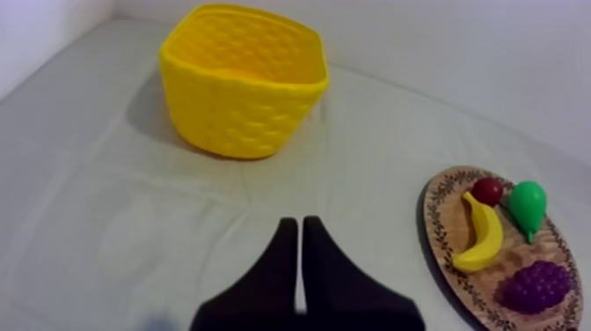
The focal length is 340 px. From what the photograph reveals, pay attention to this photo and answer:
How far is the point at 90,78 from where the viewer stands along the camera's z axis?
1.473 feet

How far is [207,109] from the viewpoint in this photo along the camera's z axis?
35.4 cm

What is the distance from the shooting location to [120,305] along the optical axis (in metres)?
0.243

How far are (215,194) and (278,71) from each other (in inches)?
9.73

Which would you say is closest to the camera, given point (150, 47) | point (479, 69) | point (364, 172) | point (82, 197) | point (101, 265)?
point (101, 265)

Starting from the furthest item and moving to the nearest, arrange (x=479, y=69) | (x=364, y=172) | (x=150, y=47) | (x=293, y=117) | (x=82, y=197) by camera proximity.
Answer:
(x=479, y=69)
(x=150, y=47)
(x=364, y=172)
(x=293, y=117)
(x=82, y=197)

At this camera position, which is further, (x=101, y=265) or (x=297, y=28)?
(x=297, y=28)

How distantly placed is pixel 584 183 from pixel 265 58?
2.576ft

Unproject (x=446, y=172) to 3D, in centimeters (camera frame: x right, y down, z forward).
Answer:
(22.1, 0.7, 46.3)

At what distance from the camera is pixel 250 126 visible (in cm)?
37.4

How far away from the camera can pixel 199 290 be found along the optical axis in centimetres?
27.6

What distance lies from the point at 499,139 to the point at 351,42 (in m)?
0.379

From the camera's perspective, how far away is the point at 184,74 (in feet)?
1.066

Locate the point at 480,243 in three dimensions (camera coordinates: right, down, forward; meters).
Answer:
(0.222, 0.090, 0.357)

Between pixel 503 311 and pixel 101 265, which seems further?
pixel 503 311

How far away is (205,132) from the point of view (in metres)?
0.379

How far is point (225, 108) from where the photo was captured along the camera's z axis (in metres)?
0.352

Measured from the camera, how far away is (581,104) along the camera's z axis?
64.5cm

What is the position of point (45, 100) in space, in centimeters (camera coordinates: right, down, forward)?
(-36.1, -9.7, 38.7)

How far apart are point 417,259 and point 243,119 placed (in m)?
0.248

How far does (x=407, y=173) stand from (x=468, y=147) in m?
0.198

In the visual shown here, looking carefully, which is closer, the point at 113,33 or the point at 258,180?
the point at 258,180

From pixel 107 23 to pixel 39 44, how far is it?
226mm
